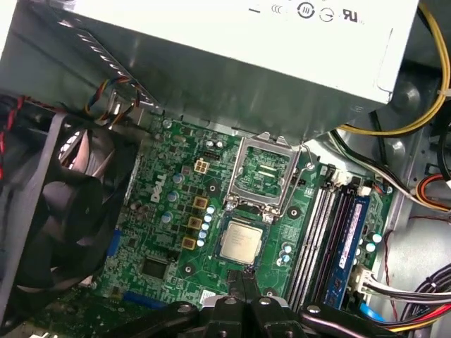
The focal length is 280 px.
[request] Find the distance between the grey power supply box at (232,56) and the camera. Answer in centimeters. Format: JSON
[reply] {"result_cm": 10.8}
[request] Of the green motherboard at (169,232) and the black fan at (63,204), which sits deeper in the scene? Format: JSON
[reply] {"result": "green motherboard"}
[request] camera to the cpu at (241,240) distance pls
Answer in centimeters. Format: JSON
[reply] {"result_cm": 24.1}
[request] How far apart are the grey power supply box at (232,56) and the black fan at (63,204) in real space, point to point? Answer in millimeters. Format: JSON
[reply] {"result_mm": 105}
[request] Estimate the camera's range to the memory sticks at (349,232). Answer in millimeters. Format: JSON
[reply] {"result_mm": 227}
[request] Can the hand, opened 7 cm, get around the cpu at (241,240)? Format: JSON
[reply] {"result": true}
